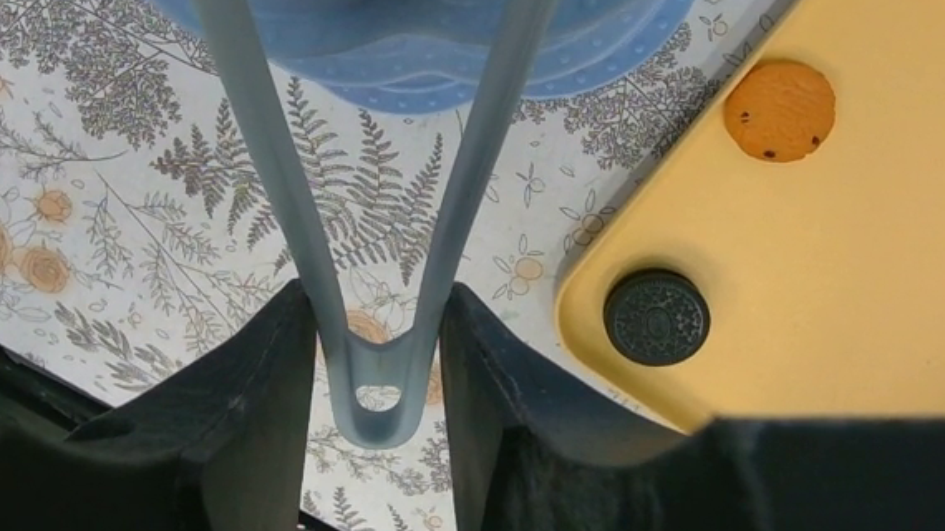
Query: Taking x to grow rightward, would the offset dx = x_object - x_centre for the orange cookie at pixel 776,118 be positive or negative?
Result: positive
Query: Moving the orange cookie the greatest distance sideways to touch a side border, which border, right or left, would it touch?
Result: left
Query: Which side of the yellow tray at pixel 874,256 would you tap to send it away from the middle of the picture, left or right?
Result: left
